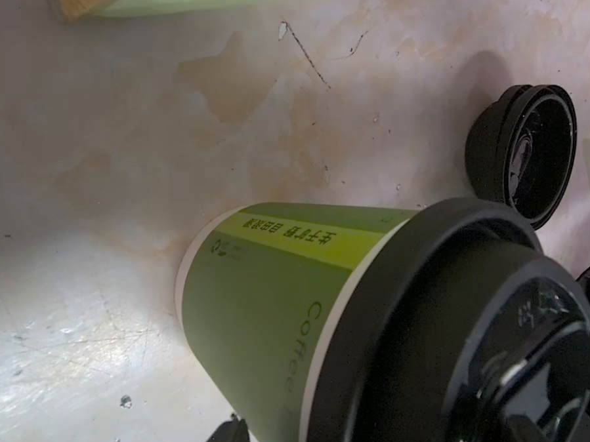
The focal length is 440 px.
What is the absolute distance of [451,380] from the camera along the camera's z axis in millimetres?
83

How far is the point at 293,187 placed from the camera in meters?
0.200

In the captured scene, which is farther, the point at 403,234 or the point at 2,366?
the point at 2,366

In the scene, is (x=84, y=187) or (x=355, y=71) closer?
(x=84, y=187)

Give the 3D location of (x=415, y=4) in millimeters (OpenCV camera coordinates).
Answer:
(66, -110, 226)

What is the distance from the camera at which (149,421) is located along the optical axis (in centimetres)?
17.9

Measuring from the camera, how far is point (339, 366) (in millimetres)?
93

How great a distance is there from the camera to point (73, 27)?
144 mm

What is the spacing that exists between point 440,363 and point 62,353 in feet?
0.413

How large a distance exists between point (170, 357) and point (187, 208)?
5.3cm

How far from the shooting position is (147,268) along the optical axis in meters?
0.170

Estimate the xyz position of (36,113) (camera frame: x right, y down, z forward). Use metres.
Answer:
(-0.074, -0.030, 0.143)

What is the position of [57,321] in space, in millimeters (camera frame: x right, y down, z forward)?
(-73, 29, 157)

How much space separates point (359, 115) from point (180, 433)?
0.151 m

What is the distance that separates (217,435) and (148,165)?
0.099 m

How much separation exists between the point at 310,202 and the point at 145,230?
0.236ft

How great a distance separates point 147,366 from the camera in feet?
0.576

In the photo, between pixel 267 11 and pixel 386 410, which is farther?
pixel 267 11

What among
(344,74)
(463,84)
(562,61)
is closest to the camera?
(344,74)

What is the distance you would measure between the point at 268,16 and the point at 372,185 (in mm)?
93

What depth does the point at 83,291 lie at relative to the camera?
15.9 centimetres

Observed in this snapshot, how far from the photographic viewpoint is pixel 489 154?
0.249m

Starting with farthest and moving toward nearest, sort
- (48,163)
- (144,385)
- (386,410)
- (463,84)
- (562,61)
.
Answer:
(562,61), (463,84), (144,385), (48,163), (386,410)
